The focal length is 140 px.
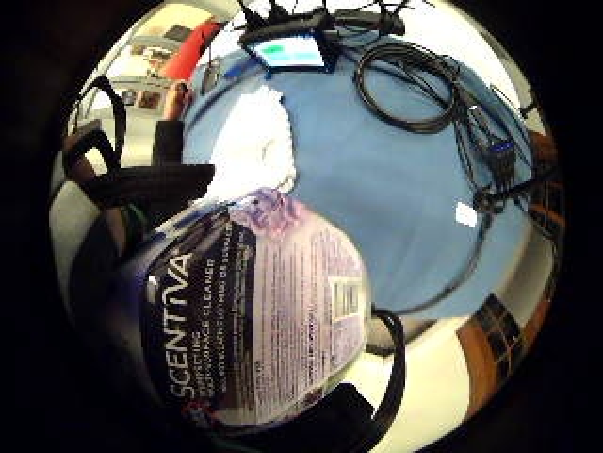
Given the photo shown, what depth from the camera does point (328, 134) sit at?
0.184 meters

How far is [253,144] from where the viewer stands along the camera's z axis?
0.693ft

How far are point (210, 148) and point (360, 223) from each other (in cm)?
33.7

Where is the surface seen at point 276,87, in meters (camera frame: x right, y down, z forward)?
(-0.054, -0.230, 0.198)

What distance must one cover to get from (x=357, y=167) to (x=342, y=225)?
0.081m

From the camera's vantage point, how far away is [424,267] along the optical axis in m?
0.167

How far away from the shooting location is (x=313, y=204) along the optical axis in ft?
0.683

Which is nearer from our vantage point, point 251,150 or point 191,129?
point 251,150

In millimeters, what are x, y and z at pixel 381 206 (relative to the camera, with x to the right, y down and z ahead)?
(97, -14, 176)

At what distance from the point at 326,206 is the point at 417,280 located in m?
0.178

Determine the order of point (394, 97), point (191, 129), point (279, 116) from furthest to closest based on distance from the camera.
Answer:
point (191, 129) → point (279, 116) → point (394, 97)

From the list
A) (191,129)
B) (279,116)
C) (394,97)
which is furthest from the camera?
(191,129)

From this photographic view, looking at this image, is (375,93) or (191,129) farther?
(191,129)

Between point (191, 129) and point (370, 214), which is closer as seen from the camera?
point (370, 214)

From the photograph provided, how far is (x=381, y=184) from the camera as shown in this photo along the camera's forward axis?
0.561 feet

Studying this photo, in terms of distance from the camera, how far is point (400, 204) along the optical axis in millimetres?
167

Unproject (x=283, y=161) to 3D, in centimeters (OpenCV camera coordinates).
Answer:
(-3.3, -8.1, 20.1)

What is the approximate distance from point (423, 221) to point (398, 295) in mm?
120

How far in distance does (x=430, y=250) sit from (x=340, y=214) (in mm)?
142

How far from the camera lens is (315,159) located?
0.647 ft

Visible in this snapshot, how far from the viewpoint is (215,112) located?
0.251 m

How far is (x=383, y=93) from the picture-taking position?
143mm

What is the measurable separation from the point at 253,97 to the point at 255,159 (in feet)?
0.415
